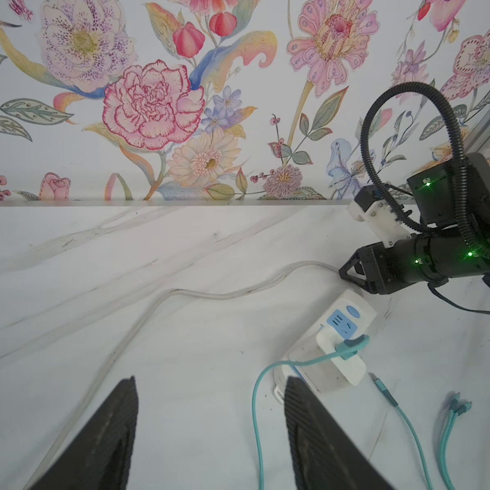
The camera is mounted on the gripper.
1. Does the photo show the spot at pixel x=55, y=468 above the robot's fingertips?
No
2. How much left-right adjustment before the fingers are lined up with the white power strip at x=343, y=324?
Right: 176 mm
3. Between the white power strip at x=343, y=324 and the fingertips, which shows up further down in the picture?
The fingertips
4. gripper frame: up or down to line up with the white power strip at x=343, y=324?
Down
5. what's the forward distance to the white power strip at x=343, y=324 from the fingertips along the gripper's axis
Approximately 219 mm
